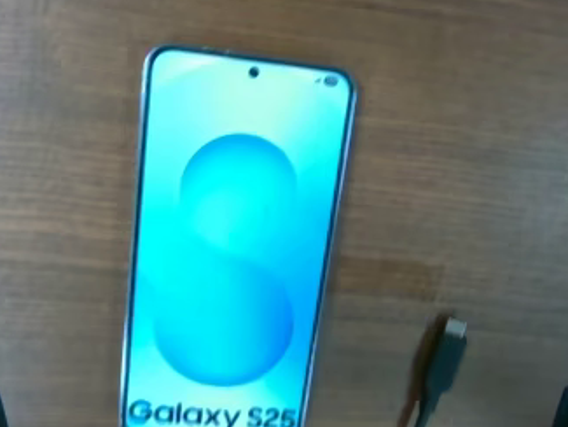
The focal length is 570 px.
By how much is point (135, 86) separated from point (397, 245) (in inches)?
4.41

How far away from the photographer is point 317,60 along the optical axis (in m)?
0.20

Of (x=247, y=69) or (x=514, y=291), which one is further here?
(x=514, y=291)

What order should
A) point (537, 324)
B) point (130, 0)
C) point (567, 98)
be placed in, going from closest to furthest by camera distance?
point (130, 0) → point (567, 98) → point (537, 324)

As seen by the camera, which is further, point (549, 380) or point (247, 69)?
point (549, 380)

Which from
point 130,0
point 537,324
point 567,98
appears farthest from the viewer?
point 537,324

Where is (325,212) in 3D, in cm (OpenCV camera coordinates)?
(1.5, 0.0, 20.2)

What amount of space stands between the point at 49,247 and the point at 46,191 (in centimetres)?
2.0

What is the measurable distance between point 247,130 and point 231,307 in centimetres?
6.4

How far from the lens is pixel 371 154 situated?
0.21m

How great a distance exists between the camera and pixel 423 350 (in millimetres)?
231

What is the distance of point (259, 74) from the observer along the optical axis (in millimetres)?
189

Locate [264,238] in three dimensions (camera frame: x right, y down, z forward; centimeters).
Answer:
(-0.7, 0.9, 20.2)

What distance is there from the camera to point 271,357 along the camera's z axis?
21.3 cm

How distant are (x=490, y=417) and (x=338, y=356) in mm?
76

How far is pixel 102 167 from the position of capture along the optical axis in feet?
0.65

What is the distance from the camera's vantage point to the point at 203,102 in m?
0.19

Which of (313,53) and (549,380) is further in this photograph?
(549,380)

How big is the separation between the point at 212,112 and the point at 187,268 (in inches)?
2.18

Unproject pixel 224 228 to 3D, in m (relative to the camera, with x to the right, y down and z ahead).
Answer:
(-0.021, 0.005, 0.200)

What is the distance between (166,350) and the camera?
208 mm

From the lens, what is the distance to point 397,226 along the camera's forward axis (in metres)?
0.22

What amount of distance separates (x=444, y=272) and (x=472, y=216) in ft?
0.08
